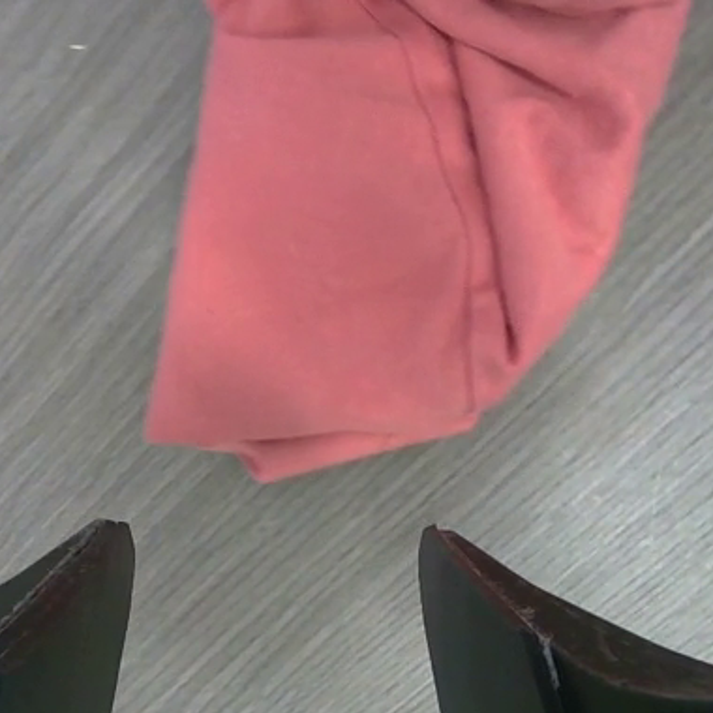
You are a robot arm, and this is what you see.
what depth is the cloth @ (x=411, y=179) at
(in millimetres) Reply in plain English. It's about 169 millimeters away.
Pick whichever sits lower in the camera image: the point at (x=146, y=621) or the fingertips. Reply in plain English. The point at (x=146, y=621) is lower in the camera image.
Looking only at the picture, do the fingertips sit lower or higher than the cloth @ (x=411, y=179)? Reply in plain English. The fingertips are lower in the picture.
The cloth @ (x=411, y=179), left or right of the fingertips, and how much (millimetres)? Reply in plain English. Something like 32 millimeters right.
